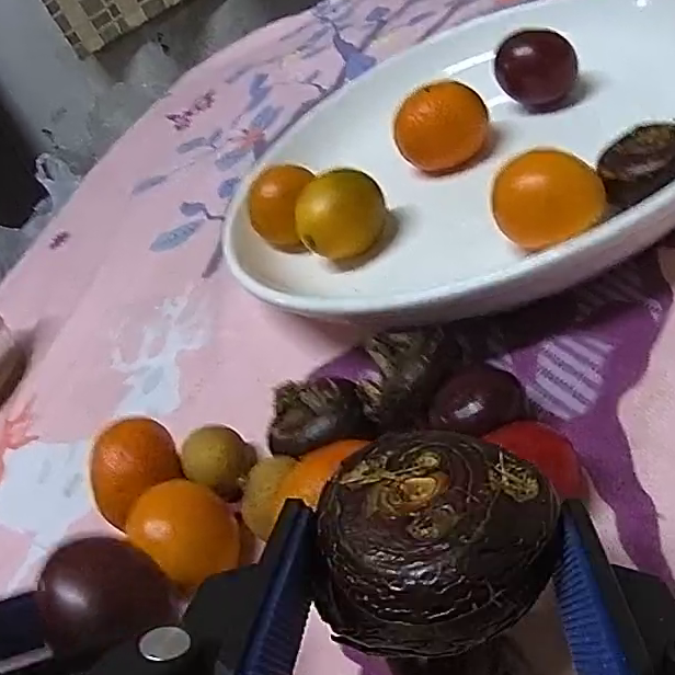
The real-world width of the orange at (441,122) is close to 4.4 centimetres.
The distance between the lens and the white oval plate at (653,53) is 30.3 centimetres.
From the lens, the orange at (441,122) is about 29.1 centimetres away.
